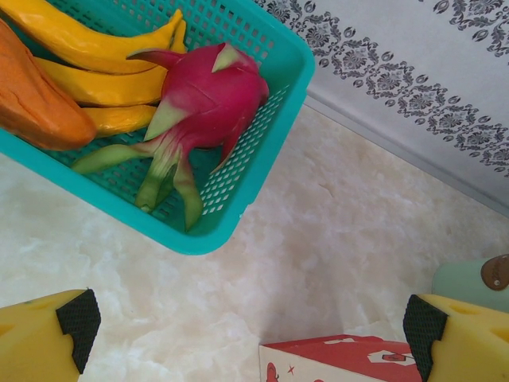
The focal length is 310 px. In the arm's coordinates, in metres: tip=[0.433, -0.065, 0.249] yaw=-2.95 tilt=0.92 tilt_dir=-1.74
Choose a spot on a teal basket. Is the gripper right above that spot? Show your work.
Teal basket: at (239, 23)
Going straight down, the gripper lands at: (146, 314)
Offset right in the image ≈ 0.049 m
Offset up in the image ≈ 0.294 m
Image right, in the arm's axes = (cos(yaw), sin(yaw)) = (cos(-2.95), sin(-2.95)) = (-0.982, -0.190)
Image up, in the arm's axes = (-sin(yaw), cos(yaw)) = (0.190, -0.982)
Move = offset right * image right + offset up * image up = 0.049 * (-0.982, -0.190) + 0.294 * (0.190, -0.982) = (0.008, -0.298) m
New position = tip + move = (0.433, -0.065) + (0.008, -0.298) = (0.441, -0.363) m
Length of the move = sqrt(0.008^2 + (-0.298)^2) = 0.298 m
Lined up (within 0.02 m)? 0.298 >= 0.02, so no
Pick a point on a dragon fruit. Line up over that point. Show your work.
Dragon fruit: at (215, 87)
Going straight down, the gripper lands at: (146, 314)
Offset right in the image ≈ 0.022 m
Offset up in the image ≈ 0.188 m
Image right, in the arm's axes = (cos(yaw), sin(yaw)) = (cos(-2.95), sin(-2.95)) = (-0.982, -0.190)
Image up, in the arm's axes = (-sin(yaw), cos(yaw)) = (0.190, -0.982)
Move = offset right * image right + offset up * image up = 0.022 * (-0.982, -0.190) + 0.188 * (0.190, -0.982) = (0.014, -0.189) m
New position = tip + move = (0.433, -0.065) + (0.014, -0.189) = (0.447, -0.254) m
Length of the move = sqrt(0.014^2 + (-0.189)^2) = 0.190 m
Lined up already (within 0.02 m)? 0.190 >= 0.02, so no
